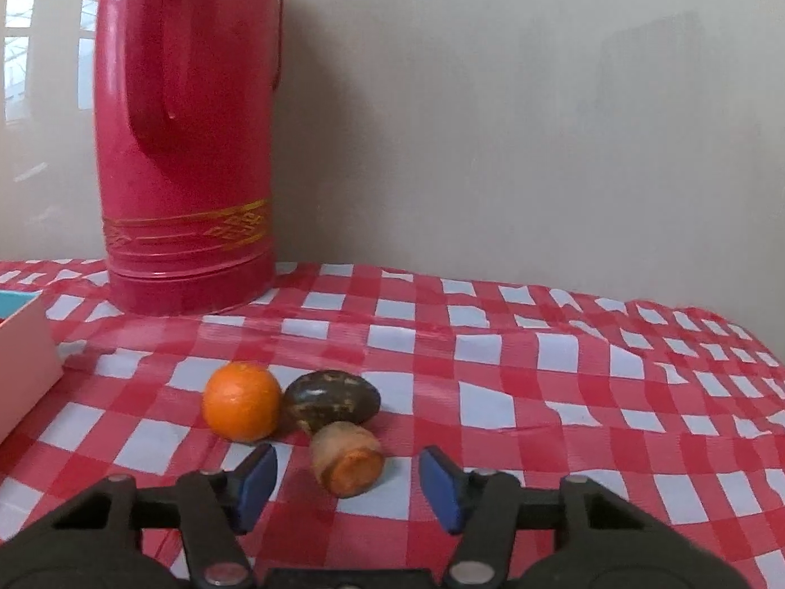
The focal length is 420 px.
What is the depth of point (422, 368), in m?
0.256
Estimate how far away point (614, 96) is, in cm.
29.7
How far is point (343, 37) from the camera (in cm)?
31.1
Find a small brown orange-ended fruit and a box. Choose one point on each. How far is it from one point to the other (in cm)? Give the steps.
Small brown orange-ended fruit: pixel (347, 454), depth ≈ 16.4 cm
Box: pixel (3, 367), depth ≈ 17.2 cm
Gap in the image plane ≈ 19.2 cm
Depth gap = 17.2 - 16.4 = 0.8 cm
Total distance = sqrt(gap in the image plane^2 + depth gap^2) = sqrt(19.2^2 + 0.8^2) = 19.2 cm
